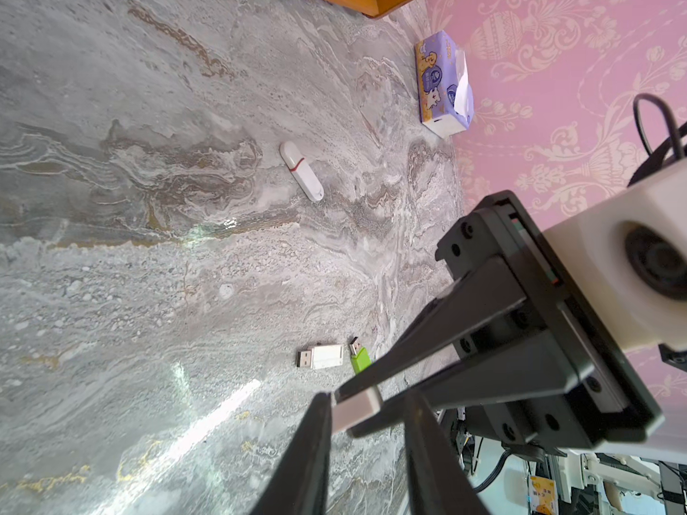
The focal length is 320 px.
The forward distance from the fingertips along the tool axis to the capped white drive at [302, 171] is 21.6 cm.
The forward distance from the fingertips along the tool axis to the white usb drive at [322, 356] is 14.2 cm.
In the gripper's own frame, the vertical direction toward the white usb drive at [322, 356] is down.
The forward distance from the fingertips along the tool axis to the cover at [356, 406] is 1.0 cm.
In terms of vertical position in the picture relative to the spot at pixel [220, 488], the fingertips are further up.
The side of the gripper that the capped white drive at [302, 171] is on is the left.
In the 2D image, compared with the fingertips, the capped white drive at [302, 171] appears higher.
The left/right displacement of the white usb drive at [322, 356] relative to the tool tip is 4.2 cm left.
